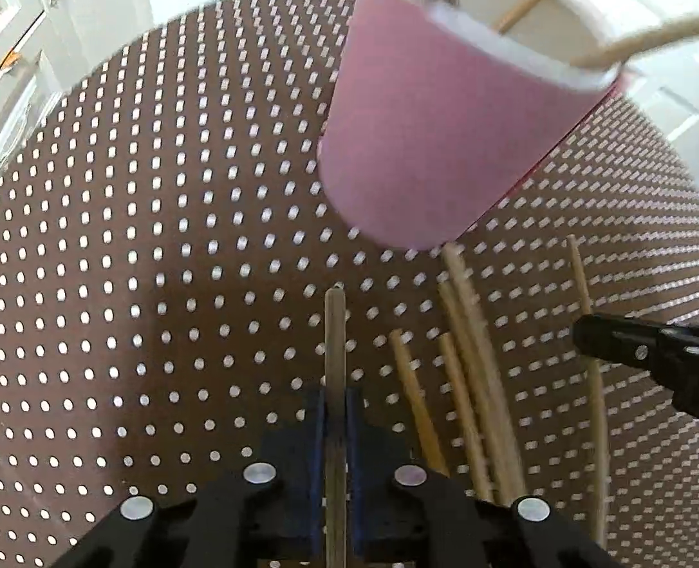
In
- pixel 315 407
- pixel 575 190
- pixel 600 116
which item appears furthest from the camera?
pixel 600 116

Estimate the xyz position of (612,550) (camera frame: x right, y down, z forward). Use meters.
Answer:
(0.143, 0.139, 0.140)

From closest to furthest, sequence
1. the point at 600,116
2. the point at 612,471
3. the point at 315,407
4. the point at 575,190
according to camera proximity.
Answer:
1. the point at 315,407
2. the point at 612,471
3. the point at 575,190
4. the point at 600,116

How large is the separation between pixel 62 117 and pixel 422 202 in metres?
0.190

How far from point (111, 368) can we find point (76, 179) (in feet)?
0.299

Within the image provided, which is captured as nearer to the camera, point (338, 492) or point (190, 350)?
point (338, 492)

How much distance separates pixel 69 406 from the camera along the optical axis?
0.122 m

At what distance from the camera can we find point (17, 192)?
5.54 inches

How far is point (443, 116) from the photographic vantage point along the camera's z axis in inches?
3.78

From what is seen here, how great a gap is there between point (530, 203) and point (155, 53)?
8.85 inches

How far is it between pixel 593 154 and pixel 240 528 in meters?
0.277

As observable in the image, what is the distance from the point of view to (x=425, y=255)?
6.68 inches

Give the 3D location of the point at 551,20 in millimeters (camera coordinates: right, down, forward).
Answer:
(69, -90, 100)

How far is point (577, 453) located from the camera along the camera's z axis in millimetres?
155

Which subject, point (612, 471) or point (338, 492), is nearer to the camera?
point (338, 492)

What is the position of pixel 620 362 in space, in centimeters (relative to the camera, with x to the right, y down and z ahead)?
(11.2, 3.1, 13.4)

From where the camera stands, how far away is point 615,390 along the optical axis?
6.65 inches

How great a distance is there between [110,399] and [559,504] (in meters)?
0.198

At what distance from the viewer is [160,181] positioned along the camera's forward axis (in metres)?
0.158

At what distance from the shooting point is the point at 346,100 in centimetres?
12.1

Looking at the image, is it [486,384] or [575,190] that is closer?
[486,384]

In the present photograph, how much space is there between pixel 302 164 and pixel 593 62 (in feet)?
0.416

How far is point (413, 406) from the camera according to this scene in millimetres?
148
